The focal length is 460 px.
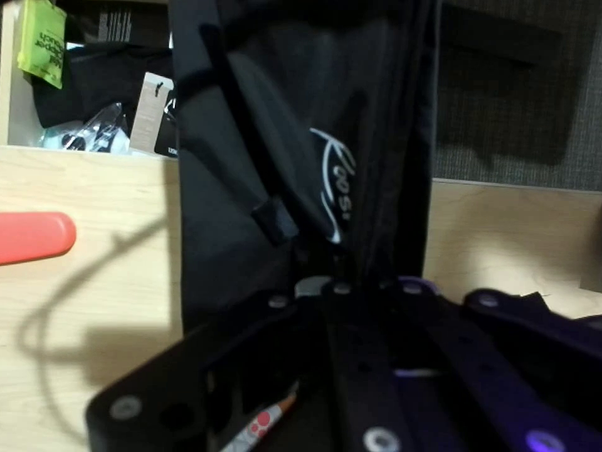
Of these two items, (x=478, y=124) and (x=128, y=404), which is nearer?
(x=128, y=404)

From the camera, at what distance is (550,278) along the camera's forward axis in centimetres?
40.1

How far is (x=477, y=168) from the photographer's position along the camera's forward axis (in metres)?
1.18

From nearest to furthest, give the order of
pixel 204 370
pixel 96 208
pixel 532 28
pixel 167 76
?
pixel 204 370, pixel 96 208, pixel 167 76, pixel 532 28

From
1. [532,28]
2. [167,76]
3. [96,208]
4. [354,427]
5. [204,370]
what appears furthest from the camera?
[532,28]

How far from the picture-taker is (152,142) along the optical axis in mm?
542

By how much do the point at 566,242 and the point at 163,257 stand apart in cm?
33.4

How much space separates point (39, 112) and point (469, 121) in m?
0.97

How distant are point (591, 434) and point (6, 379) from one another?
0.42 meters

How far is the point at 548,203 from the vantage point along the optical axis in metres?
0.39

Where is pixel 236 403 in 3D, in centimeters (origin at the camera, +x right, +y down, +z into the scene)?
(-1.5, 4.2, 10.7)

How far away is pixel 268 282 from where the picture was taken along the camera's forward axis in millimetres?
173

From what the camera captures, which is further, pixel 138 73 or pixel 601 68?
pixel 601 68

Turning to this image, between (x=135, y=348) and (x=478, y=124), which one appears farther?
(x=478, y=124)

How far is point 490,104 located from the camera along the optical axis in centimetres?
115.4

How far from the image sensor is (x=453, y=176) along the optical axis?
1.17 m

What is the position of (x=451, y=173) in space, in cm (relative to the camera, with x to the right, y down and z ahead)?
(37.1, -13.0, 117.2)

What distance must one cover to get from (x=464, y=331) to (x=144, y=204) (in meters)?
0.31

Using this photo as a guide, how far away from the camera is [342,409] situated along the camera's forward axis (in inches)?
2.99

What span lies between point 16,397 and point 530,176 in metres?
1.18

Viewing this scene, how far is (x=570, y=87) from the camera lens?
1.17 meters

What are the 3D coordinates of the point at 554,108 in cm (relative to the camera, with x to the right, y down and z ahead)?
(61.6, -28.7, 117.0)

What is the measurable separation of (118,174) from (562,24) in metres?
1.17
